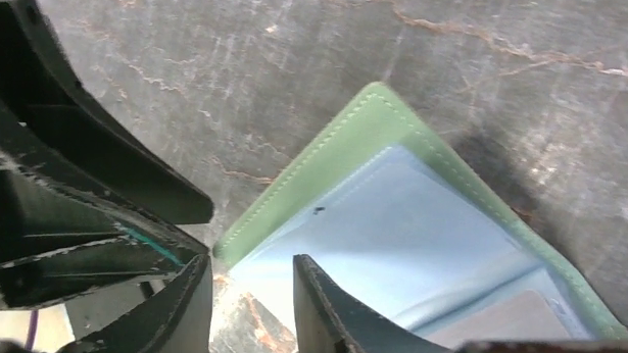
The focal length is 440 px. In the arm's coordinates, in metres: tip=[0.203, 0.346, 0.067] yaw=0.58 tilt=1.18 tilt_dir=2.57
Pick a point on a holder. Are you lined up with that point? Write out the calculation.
Holder: pixel (252, 272)
Going straight down, the gripper lands at: (351, 264)
Offset right in the image ≈ -0.019 m
Offset up in the image ≈ -0.004 m
Image right, in the arm's axes = (cos(yaw), sin(yaw)) = (cos(0.58), sin(0.58)) = (0.836, 0.548)
Image up, in the arm's axes = (-sin(yaw), cos(yaw)) = (-0.548, 0.836)
Move = offset right × image right + offset up × image up = -0.019 × (0.836, 0.548) + (-0.004) × (-0.548, 0.836) = (-0.014, -0.014) m
New position = tip + move = (0.203, 0.346) + (-0.014, -0.014) = (0.189, 0.332) m
Length of the move = √((-0.014)² + (-0.014)²) = 0.01980 m
Lined up (within 0.02 m)? 0.01980 < 0.02, so yes
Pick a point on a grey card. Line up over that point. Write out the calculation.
Grey card: pixel (512, 318)
Going straight down, the gripper lands at: (351, 264)
Offset right in the image ≈ 0.063 m
Offset up in the image ≈ -0.019 m
Image right, in the arm's axes = (cos(yaw), sin(yaw)) = (cos(0.58), sin(0.58)) = (0.836, 0.548)
Image up, in the arm's axes = (-sin(yaw), cos(yaw)) = (-0.548, 0.836)
Move = offset right × image right + offset up × image up = 0.063 × (0.836, 0.548) + (-0.019) × (-0.548, 0.836) = (0.063, 0.019) m
New position = tip + move = (0.203, 0.346) + (0.063, 0.019) = (0.266, 0.365) m
Length of the move = √(0.063² + 0.019²) = 0.066 m
Lined up to begin with (within 0.02 m)? 0.066 ≥ 0.02, so no
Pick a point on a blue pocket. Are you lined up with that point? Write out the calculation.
Blue pocket: pixel (397, 227)
Going straight down, the gripper lands at: (351, 264)
Offset right in the image ≈ 0.037 m
Offset up in the image ≈ 0.011 m
Image right, in the arm's axes = (cos(yaw), sin(yaw)) = (cos(0.58), sin(0.58)) = (0.836, 0.548)
Image up, in the arm's axes = (-sin(yaw), cos(yaw)) = (-0.548, 0.836)
Move = offset right × image right + offset up × image up = 0.037 × (0.836, 0.548) + 0.011 × (-0.548, 0.836) = (0.025, 0.029) m
New position = tip + move = (0.203, 0.346) + (0.025, 0.029) = (0.228, 0.375) m
Length of the move = √(0.025² + 0.029²) = 0.038 m
Lined up (within 0.02 m)? 0.038 ≥ 0.02, so no
